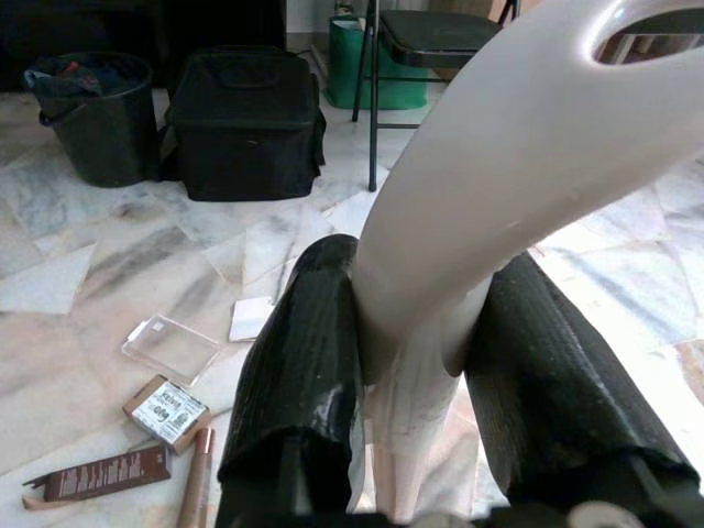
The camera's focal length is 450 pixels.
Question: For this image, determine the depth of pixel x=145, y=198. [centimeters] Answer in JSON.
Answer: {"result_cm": 115.7}

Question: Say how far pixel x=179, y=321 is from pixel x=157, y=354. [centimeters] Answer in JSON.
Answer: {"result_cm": 8.0}

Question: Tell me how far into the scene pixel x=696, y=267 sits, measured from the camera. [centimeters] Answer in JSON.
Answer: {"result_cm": 117.9}

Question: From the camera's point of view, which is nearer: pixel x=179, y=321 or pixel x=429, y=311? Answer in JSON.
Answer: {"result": "pixel x=429, y=311"}

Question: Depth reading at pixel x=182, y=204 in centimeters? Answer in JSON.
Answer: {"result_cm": 115.6}

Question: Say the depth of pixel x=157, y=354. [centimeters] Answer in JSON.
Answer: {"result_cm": 85.3}

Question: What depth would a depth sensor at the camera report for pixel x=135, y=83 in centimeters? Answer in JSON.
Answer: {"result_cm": 106.9}

